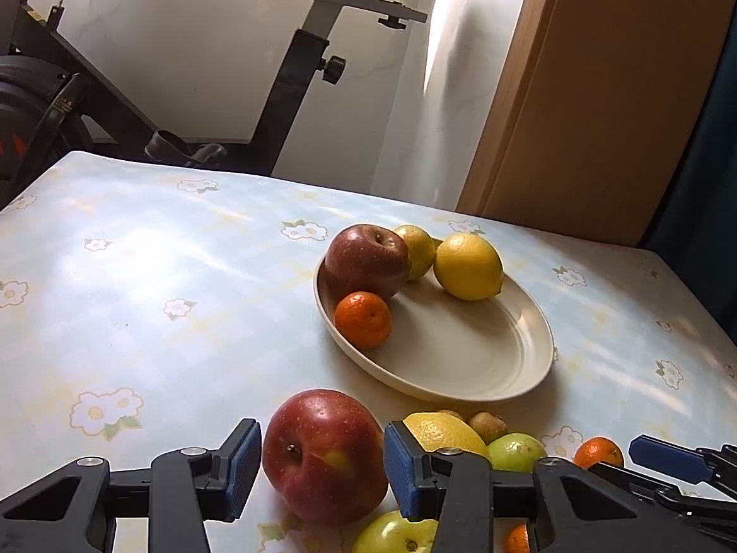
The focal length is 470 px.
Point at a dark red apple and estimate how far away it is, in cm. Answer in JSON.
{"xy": [367, 261], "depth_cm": 33.0}
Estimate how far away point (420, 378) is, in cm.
32.0
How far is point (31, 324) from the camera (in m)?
0.292
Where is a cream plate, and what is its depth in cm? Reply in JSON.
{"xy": [480, 359], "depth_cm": 34.7}
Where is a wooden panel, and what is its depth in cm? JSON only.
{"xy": [600, 63], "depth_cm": 44.8}
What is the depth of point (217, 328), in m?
0.326
